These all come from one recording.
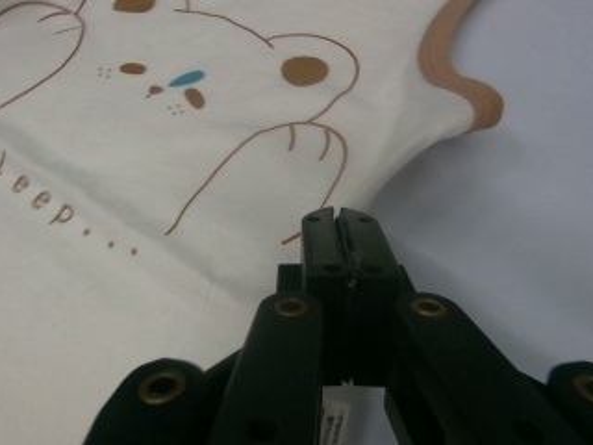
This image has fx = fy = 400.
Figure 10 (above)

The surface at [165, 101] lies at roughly 17.7 centimeters from the camera.
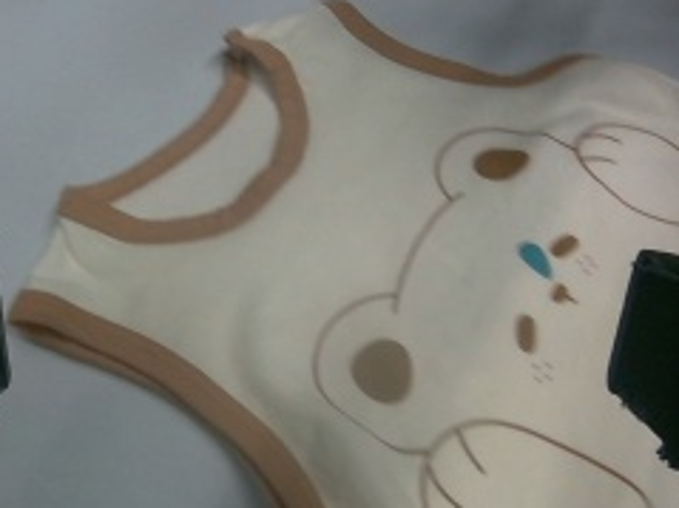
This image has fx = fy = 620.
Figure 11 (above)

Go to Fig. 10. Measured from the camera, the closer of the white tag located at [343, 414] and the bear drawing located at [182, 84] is the white tag.
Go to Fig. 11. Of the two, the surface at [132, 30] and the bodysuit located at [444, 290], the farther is the surface at [132, 30].
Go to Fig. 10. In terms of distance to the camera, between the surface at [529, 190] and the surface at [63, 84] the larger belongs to the surface at [63, 84].
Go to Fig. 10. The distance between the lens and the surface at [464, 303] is 12.2 centimeters.
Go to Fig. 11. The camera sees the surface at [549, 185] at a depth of 27.0 centimeters.
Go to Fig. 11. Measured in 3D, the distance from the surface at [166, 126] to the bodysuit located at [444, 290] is 13.5 centimeters.
